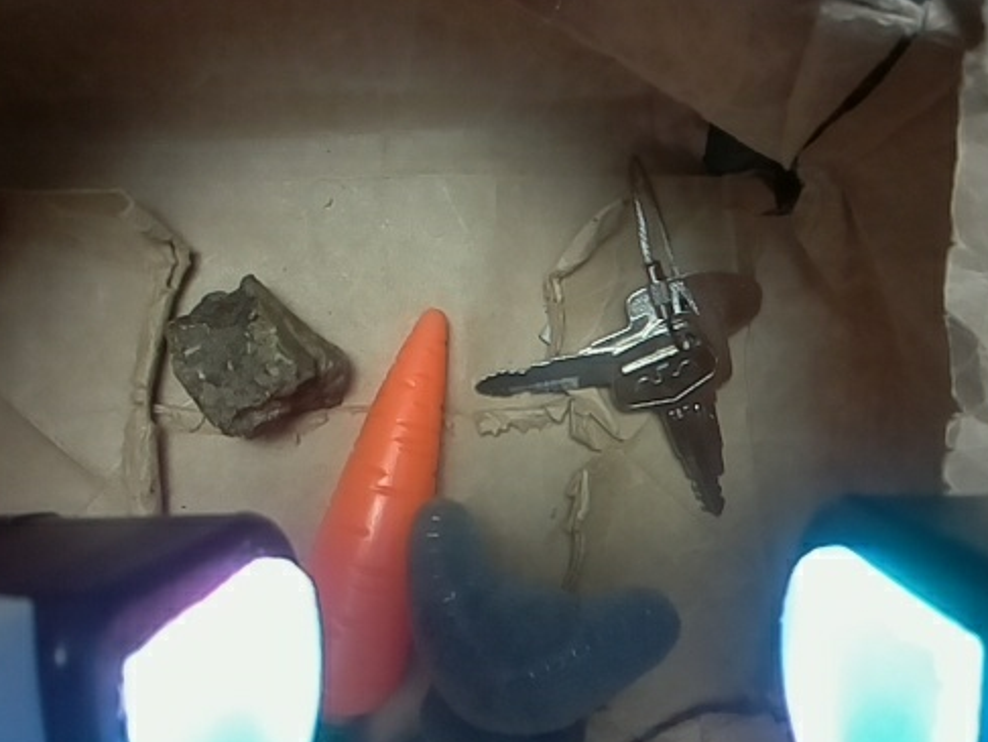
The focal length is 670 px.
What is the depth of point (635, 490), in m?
0.187
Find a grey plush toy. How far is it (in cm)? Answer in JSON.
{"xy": [537, 629], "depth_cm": 13.5}
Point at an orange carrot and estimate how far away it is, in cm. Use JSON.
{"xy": [389, 497], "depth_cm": 15.5}
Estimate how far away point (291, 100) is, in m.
0.169
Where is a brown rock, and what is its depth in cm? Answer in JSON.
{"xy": [251, 356], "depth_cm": 14.6}
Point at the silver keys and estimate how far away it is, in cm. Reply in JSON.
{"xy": [645, 360], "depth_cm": 18.6}
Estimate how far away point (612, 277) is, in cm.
18.8
